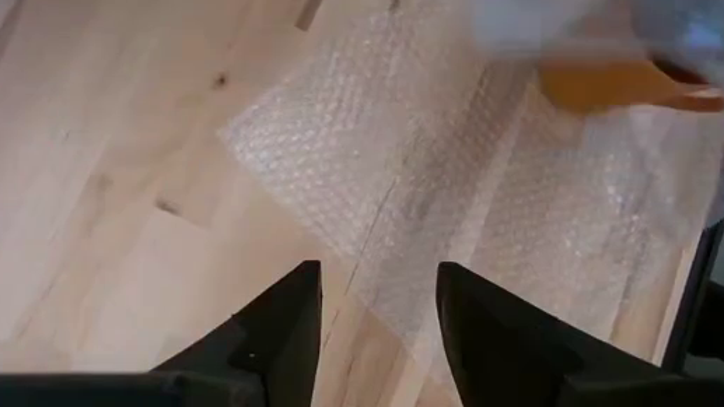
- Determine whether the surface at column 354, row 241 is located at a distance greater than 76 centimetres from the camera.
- No
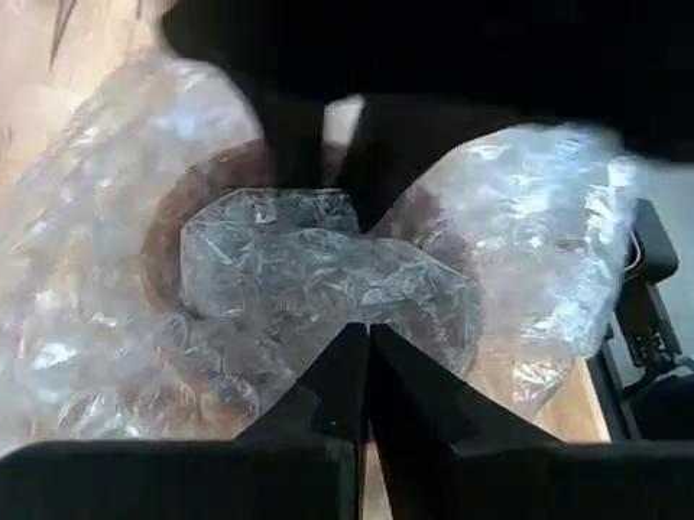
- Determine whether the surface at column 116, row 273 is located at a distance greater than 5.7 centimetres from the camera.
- Yes
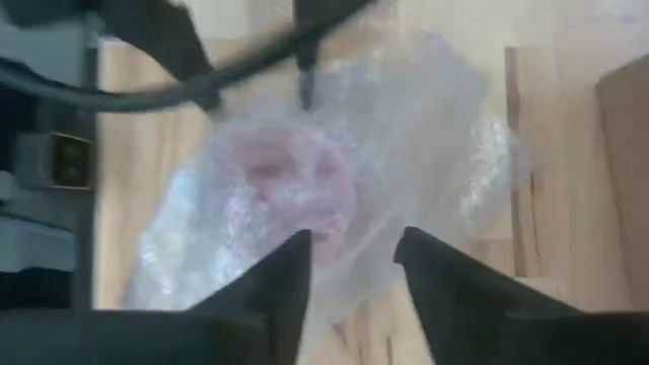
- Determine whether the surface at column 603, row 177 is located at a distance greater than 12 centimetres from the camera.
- Yes
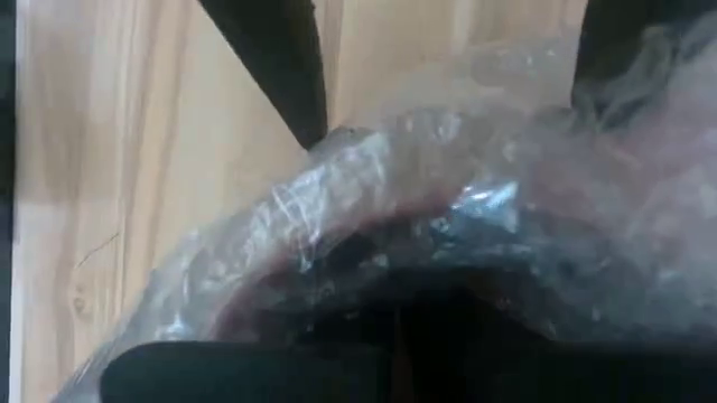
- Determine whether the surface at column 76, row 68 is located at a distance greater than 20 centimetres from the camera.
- No
